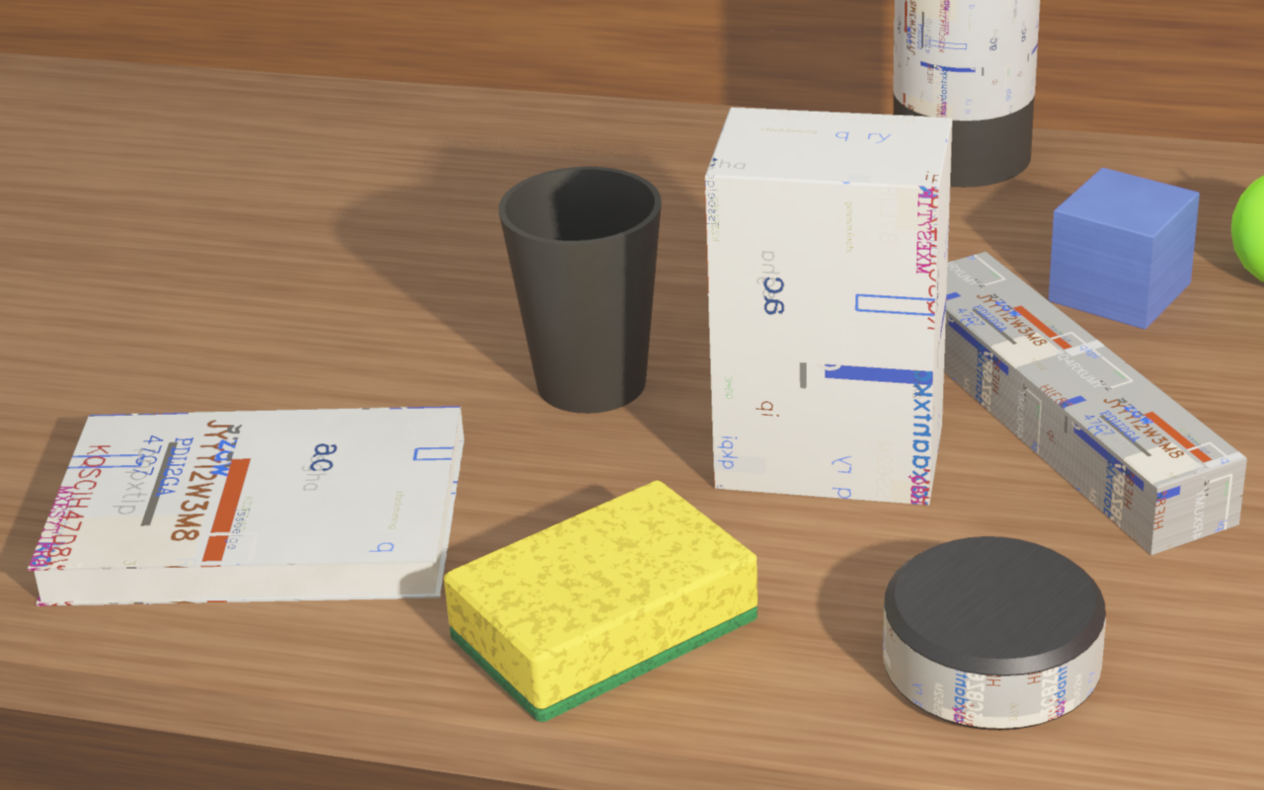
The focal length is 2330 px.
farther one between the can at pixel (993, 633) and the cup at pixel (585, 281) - the cup
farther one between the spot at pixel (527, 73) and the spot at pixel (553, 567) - the spot at pixel (527, 73)
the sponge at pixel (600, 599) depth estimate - 91.2 cm
